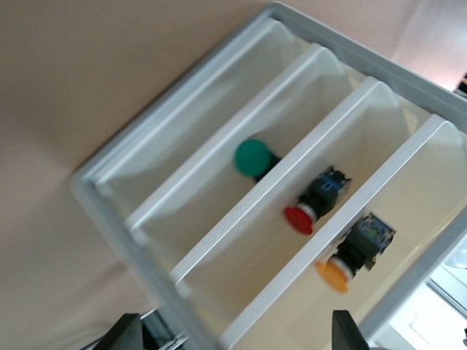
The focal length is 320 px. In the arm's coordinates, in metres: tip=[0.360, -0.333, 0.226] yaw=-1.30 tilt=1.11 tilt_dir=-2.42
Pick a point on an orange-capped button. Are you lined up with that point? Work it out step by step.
Orange-capped button: at (352, 255)
Going straight down, the gripper lands at: (49, 86)
Gap right in the image ≈ 0.129 m
Gap up in the image ≈ -0.128 m
Image right, in the arm's axes = (cos(yaw), sin(yaw)) = (cos(-1.30), sin(-1.30)) = (0.267, -0.964)
Image up, in the arm's axes = (-sin(yaw), cos(yaw)) = (0.964, 0.267)
Move = gap right × image right + gap up × image up = 0.129 × (0.267, -0.964) + (-0.128) × (0.964, 0.267) = (-0.089, -0.159) m
Target = tip + move = (0.360, -0.333) + (-0.089, -0.159) = (0.271, -0.492) m
Distance to move = √((-0.089)² + (-0.159)²) = 0.182 m
Lined up (within 0.02 m)? 0.182 ≥ 0.02, so no
